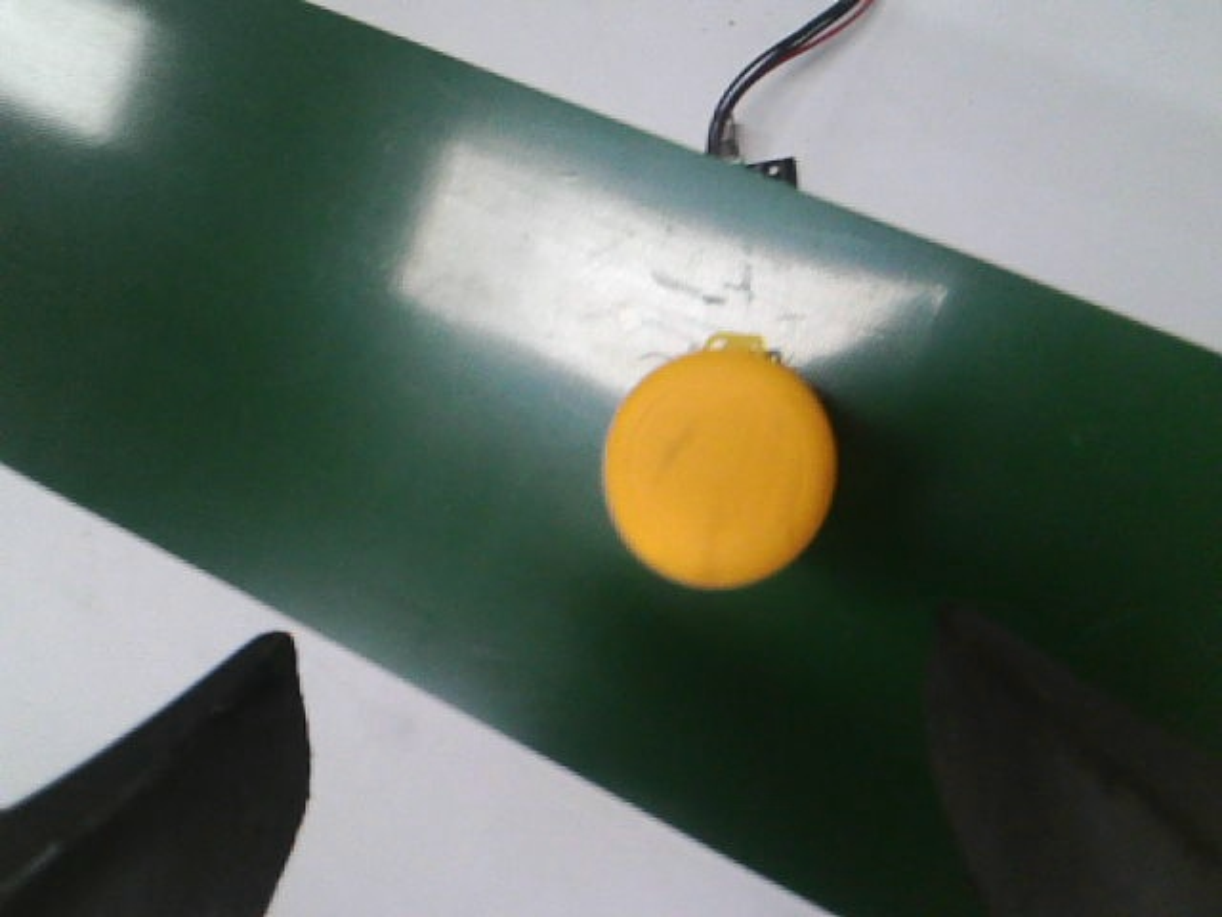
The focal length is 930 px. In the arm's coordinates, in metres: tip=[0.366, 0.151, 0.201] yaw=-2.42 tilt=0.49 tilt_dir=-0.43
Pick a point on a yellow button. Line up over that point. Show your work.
Yellow button: pixel (718, 459)
Where the gripper would land: (712, 610)
Offset right in the picture ~ 0.012 m
Offset up in the picture ~ 0.030 m
Picture right, in the arm's axes = (cos(yaw), sin(yaw)) = (cos(-2.42), sin(-2.42)) = (-0.751, -0.661)
Picture up, in the arm's axes = (-sin(yaw), cos(yaw)) = (0.661, -0.751)
Move = offset right * picture right + offset up * picture up = 0.012 * (-0.751, -0.661) + 0.030 * (0.661, -0.751) = (0.011, -0.030) m
Target = tip + move = (0.366, 0.151) + (0.011, -0.030) = (0.377, 0.121) m
Length of the move = sqrt(0.011**2 + (-0.030)**2) = 0.032 m
Already lined up (within 0.02 m)? 0.032 >= 0.02, so no
